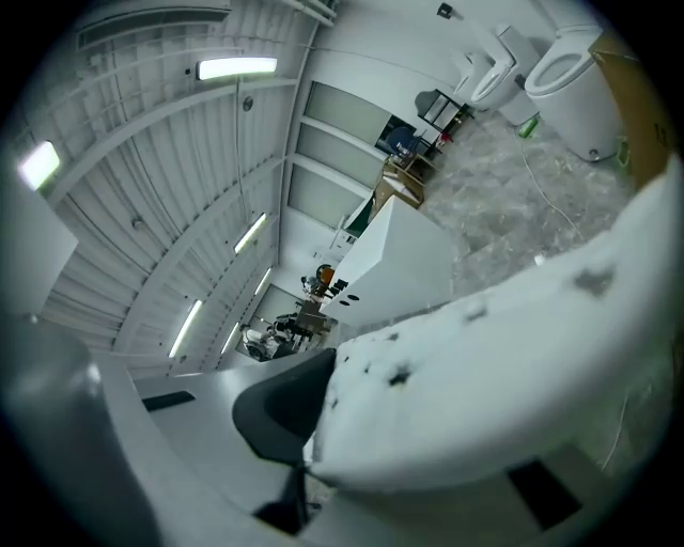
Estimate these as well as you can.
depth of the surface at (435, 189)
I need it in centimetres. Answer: 177.1 centimetres
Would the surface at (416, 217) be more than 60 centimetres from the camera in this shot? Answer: Yes
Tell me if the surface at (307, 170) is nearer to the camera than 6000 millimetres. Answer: Yes
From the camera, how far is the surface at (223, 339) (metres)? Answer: 4.536 metres
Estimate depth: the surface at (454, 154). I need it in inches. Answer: 62.7 inches
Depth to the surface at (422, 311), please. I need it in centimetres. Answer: 118.2 centimetres
